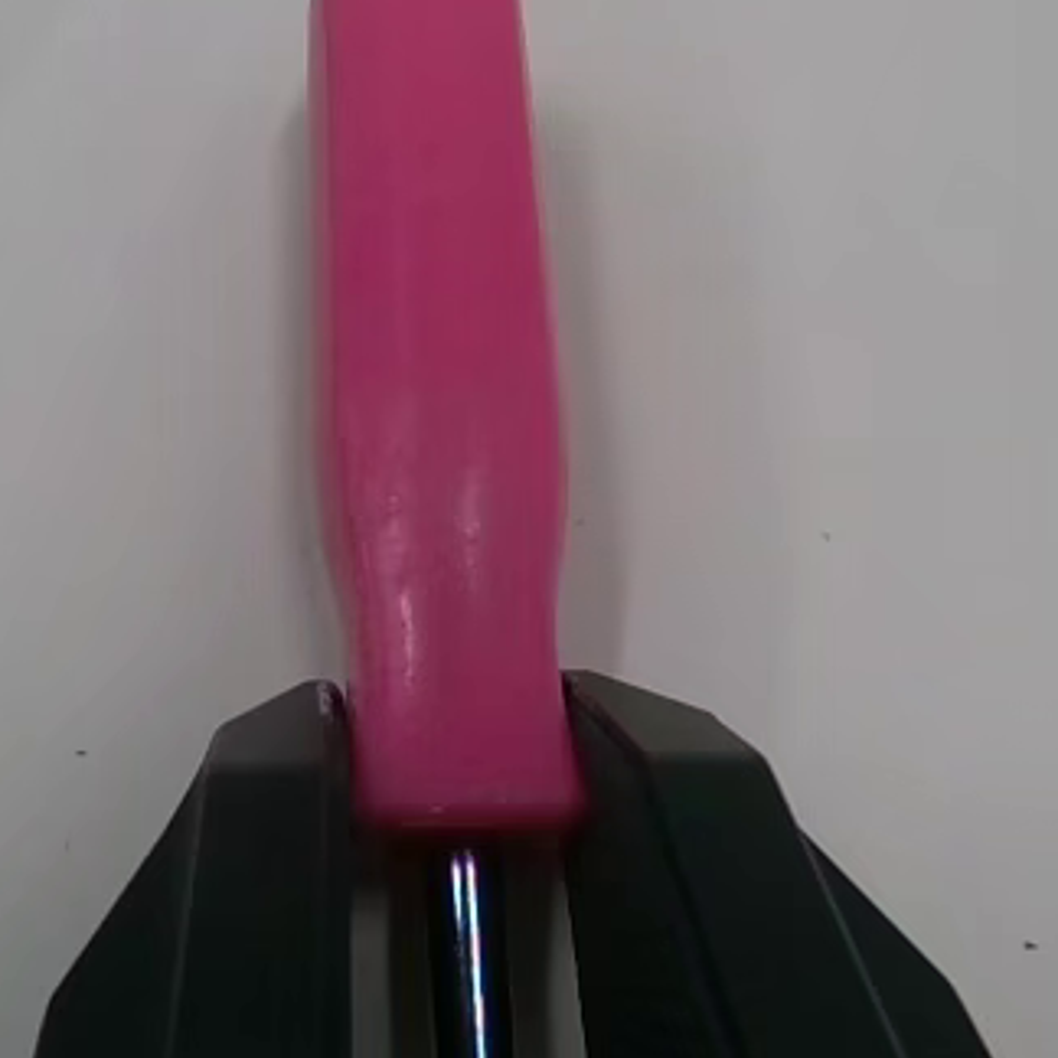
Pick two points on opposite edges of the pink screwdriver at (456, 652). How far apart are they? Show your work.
True size ≈ 1.4 cm
Endpoints: (354, 660), (553, 646)
Apparent size = √((553 - 354)² + (660 - 646)²) = 199 px
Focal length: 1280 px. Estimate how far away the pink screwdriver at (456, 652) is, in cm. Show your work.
Depth = focal length × true size / apparent size = 1280 × 1.4 / 199 = 9.0 cm
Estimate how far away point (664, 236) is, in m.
0.119
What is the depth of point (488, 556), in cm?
9.1
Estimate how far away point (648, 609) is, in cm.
10.2
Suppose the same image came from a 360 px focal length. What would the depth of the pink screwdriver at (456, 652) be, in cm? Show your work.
Depth = focal length × true size / apparent size = 360 × 1.4 / 199 = 2.5 cm
